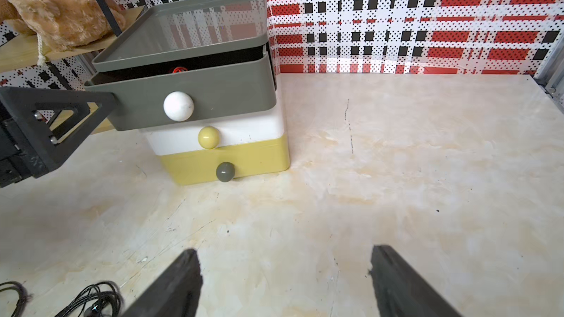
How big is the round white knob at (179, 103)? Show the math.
Real size ≈ 3.1 cm
Opposite edges: (172, 119), (185, 93)
Size in pixels = sqrt((185 - 172)^2 + (119 - 93)^2) = 29 px
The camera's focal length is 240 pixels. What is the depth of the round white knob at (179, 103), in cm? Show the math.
Distance from the camera = focal length * real size / size in pixels = 240 * 3.1 / 29 = 25.7 cm
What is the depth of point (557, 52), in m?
0.468
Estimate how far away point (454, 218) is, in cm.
31.1
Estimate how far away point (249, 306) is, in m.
0.272
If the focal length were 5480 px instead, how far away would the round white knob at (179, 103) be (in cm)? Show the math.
Distance from the camera = focal length * real size / size in pixels = 5480 * 3.1 / 29 = 585.8 cm
